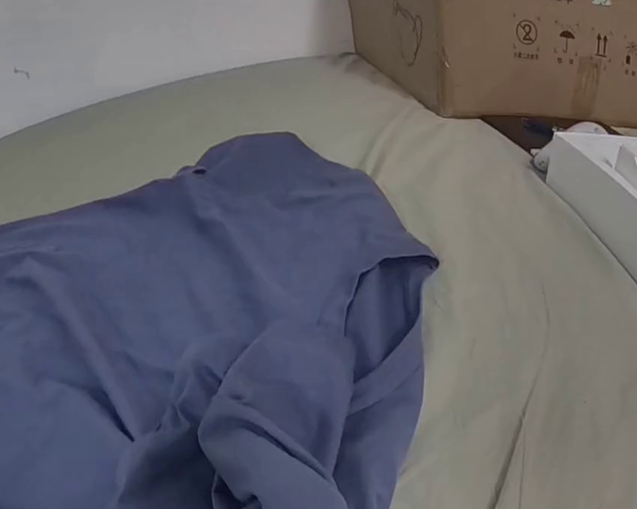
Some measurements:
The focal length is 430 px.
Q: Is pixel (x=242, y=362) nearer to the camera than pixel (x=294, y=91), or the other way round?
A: pixel (x=242, y=362)
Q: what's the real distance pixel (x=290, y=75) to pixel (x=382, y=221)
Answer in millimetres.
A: 682 millimetres
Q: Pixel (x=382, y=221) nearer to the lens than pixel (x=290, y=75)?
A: yes
